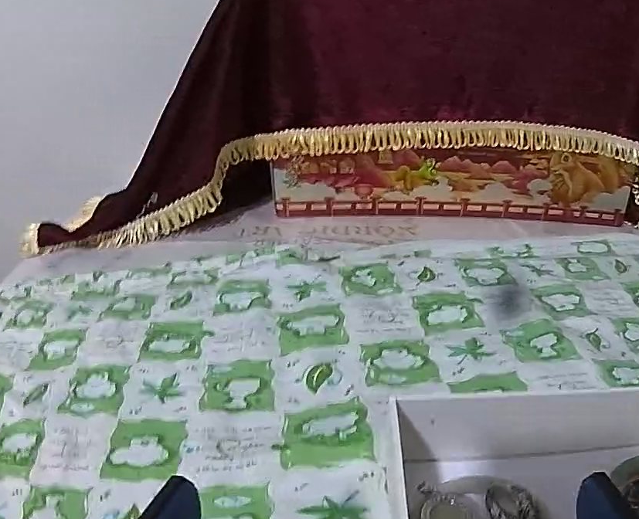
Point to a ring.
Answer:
(510, 511)

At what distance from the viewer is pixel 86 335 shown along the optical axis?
314 mm

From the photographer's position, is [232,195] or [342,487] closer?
[342,487]

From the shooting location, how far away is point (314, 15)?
40.1 centimetres

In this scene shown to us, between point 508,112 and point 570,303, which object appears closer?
point 570,303

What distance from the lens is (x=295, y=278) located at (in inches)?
14.19

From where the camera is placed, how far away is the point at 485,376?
0.25 meters

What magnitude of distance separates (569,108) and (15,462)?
54.0 centimetres

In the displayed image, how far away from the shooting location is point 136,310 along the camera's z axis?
0.34 metres

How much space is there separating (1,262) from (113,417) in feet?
2.50

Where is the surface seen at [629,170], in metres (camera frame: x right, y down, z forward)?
(0.338, -0.116, 0.445)

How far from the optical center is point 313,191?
49.1 centimetres

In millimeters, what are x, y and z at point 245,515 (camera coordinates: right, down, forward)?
(-35, 108, 182)

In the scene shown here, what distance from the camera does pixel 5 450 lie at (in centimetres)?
21.7

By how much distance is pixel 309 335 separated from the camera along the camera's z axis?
0.984 feet

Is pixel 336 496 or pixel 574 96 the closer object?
pixel 336 496

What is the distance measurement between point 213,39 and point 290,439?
0.36 m

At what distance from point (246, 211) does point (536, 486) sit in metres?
0.42

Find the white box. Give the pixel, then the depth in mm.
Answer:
(566, 413), 185 mm
